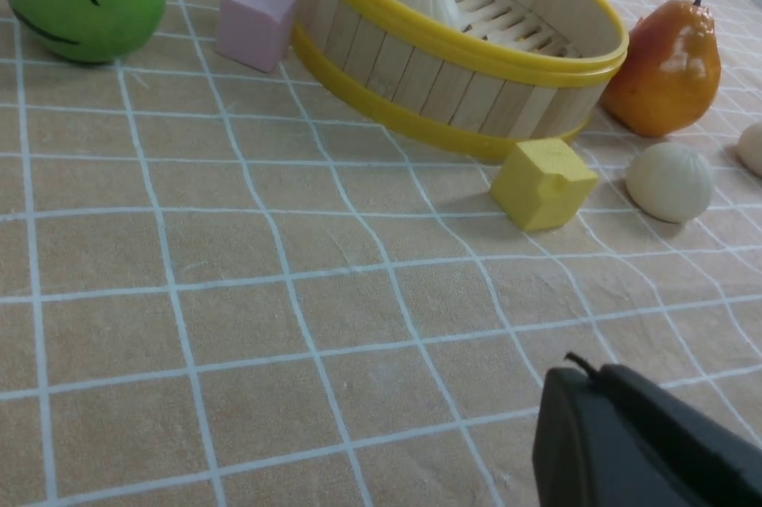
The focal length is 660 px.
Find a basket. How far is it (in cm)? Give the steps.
Location: (491, 86)
Edges: (307, 69), (617, 69)
Size in the image = 617 − 307 = 310 px
Physical size ≈ 18.1 cm
Distance = focal length × physical size ÷ size in the image = 660 × 18.1 ÷ 310 = 38.5 cm
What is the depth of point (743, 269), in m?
0.388
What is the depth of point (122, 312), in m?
0.244
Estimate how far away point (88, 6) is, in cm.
30.2
